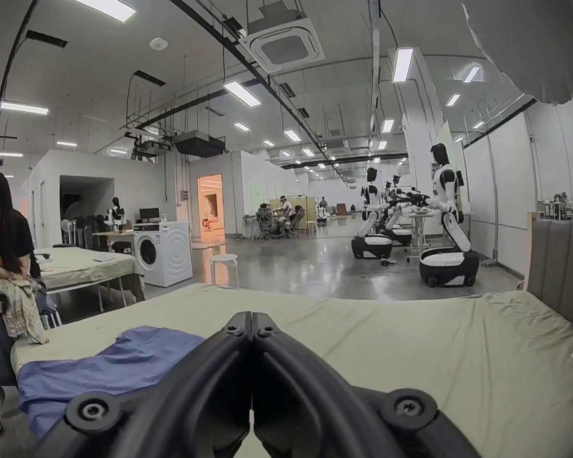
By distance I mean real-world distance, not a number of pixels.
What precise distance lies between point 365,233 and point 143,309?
3707 millimetres

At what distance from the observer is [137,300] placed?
6.005ft

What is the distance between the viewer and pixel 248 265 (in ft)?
13.675

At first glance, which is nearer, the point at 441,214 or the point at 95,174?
the point at 441,214

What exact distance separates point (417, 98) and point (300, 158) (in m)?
4.988

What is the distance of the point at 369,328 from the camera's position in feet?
2.520

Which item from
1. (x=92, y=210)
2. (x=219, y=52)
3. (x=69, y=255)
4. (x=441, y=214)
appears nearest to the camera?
(x=69, y=255)

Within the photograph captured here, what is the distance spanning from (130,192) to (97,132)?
364.9cm

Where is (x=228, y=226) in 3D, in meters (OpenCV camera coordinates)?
(-2.097, -0.082, 8.153)

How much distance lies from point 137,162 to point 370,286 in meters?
7.968

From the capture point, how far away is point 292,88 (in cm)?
712.4

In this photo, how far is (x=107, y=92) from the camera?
4.985m

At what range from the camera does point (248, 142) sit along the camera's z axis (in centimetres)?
918.1

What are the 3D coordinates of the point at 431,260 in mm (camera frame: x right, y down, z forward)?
(1639, 358, 2265)

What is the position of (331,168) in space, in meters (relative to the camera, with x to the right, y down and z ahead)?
(1.766, -2.267, 8.481)

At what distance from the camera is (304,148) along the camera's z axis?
28.168 ft

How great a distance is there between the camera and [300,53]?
111.76 inches

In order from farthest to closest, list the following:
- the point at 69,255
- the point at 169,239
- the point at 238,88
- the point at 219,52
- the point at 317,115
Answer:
the point at 317,115
the point at 219,52
the point at 238,88
the point at 169,239
the point at 69,255

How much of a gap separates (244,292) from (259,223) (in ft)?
20.440

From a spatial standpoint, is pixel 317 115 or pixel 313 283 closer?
pixel 313 283

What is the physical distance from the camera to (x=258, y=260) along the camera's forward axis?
14.874 ft

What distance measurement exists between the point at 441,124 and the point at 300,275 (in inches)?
216.48
